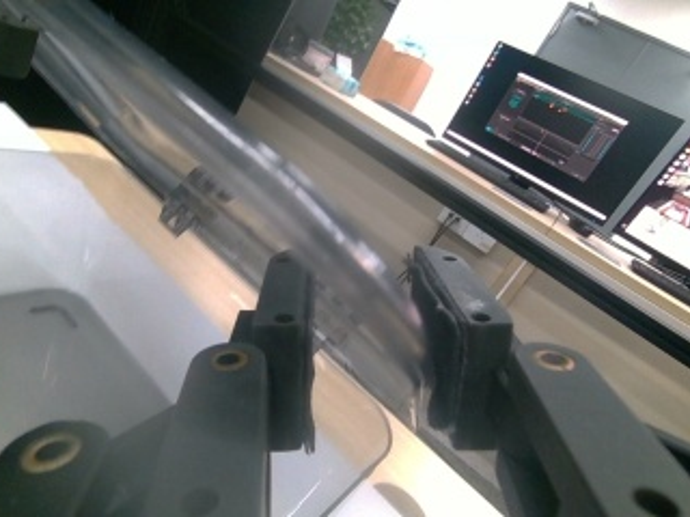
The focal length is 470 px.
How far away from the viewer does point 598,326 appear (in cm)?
123.2

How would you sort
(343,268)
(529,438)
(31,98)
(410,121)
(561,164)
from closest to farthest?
(529,438), (343,268), (31,98), (561,164), (410,121)

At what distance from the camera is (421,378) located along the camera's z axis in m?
0.085

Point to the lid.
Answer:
(221, 182)

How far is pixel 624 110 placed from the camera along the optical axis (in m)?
1.414

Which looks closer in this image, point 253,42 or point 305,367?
point 305,367

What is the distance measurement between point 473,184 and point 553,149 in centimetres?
42.6

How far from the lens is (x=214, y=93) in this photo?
1.261m

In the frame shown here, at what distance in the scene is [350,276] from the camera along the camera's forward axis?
0.092 m

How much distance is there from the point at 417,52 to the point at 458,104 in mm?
2627

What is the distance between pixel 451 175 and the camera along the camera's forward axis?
129.8 cm

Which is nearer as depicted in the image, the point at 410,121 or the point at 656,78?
the point at 410,121

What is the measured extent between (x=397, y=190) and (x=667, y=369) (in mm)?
815

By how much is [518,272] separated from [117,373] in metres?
1.198

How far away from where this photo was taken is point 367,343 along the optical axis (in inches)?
3.56

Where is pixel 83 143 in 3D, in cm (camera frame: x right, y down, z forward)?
(-31.1, -13.7, 53.8)

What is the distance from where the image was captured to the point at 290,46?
1885 millimetres

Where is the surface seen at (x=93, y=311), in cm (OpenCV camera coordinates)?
(-16.6, 3.5, 30.0)
